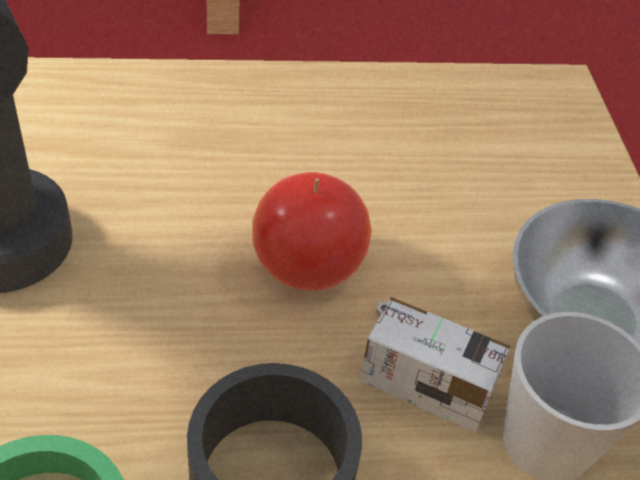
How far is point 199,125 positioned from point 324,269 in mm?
208

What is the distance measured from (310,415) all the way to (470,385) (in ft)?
0.304

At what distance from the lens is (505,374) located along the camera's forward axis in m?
0.563

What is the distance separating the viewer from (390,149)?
701 mm

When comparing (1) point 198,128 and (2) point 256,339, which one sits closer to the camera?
(2) point 256,339

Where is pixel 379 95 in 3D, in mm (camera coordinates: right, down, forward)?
(50, -121, 746)

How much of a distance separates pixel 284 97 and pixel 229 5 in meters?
1.356

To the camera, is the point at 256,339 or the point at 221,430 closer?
the point at 221,430

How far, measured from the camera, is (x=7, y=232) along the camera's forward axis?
0.561m

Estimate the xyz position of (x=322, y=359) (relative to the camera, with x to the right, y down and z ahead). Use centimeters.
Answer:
(0.2, 7.5, 56.0)

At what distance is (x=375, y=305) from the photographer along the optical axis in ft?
1.944

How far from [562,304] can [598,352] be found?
0.095 metres

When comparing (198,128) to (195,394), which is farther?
(198,128)

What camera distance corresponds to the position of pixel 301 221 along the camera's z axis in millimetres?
547

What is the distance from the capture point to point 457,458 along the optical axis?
520mm

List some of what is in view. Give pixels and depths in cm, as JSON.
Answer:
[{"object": "box", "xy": [432, 363], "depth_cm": 50.9}]

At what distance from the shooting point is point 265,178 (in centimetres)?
66.7

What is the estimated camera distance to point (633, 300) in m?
0.607
